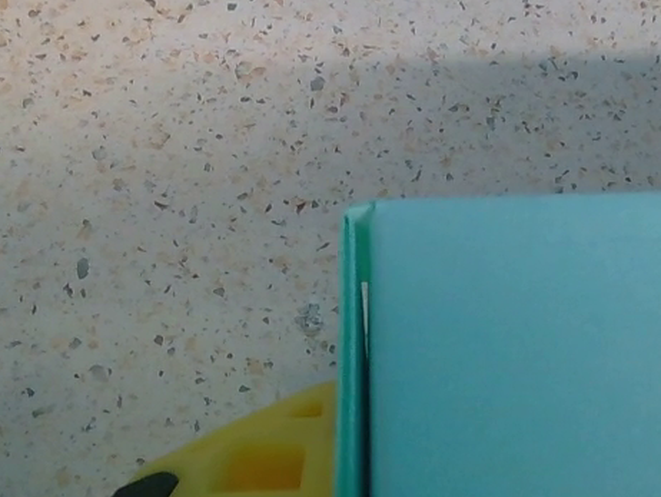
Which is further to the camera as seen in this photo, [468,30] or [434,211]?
[468,30]

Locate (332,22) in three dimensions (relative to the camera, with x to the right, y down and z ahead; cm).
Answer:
(0.1, -7.2, 17.4)

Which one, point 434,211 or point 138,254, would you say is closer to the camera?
point 434,211

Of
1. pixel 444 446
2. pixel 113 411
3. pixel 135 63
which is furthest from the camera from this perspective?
pixel 135 63

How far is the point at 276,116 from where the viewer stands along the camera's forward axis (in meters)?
0.17

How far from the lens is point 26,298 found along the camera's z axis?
0.16 m

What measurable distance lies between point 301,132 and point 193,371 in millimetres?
73

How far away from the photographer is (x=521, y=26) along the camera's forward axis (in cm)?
17.3

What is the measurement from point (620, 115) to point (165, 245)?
5.62 inches

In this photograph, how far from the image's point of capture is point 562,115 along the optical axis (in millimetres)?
166

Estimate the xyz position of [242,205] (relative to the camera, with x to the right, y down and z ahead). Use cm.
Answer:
(-2.5, -1.2, 16.1)

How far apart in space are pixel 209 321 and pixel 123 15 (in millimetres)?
101

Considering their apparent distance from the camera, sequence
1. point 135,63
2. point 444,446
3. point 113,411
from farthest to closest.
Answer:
point 135,63 > point 113,411 > point 444,446

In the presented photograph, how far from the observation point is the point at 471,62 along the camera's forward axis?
17.0cm

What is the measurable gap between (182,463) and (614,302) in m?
0.05

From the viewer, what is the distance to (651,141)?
0.16 meters

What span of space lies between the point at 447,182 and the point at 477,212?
0.10 meters

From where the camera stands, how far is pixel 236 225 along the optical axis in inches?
6.30

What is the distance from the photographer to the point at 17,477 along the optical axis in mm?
147

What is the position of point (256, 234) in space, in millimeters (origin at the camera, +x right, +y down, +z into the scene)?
(-21, -4, 159)

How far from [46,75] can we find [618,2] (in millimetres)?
185

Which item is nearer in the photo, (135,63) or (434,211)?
(434,211)

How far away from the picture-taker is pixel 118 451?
0.15 m
